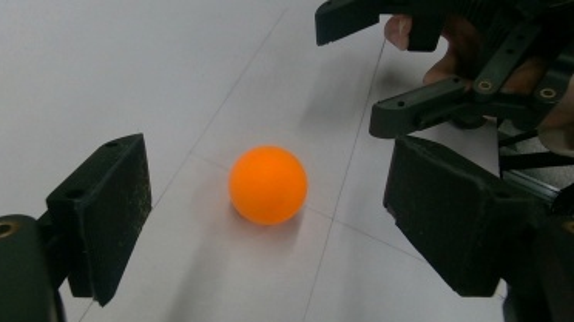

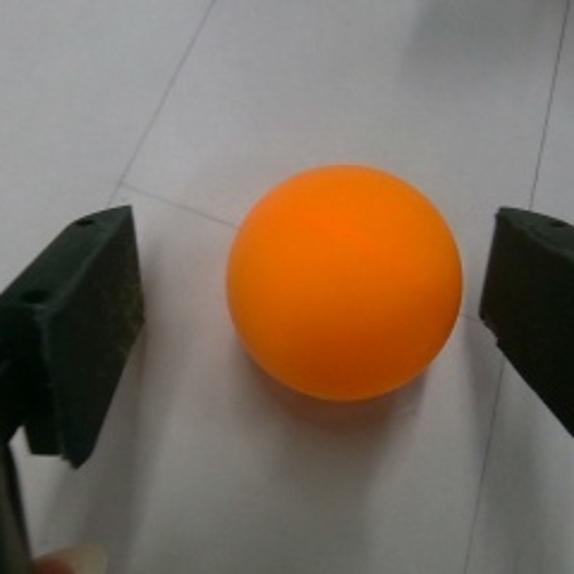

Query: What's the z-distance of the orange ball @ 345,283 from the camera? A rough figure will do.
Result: 74 mm
